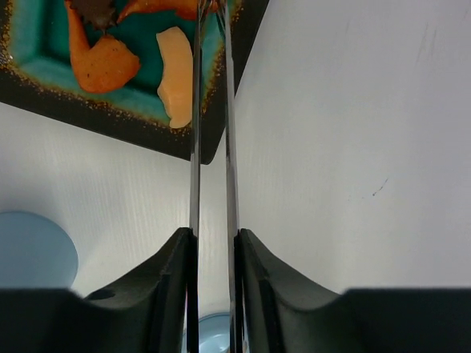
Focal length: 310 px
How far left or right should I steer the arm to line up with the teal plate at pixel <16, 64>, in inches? 6.2 inches left
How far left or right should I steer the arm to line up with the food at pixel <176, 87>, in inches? 1.2 inches left
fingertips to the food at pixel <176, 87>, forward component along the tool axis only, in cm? approx. 15.3 centimeters
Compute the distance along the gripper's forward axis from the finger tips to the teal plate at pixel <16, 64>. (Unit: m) approx. 0.158 meters
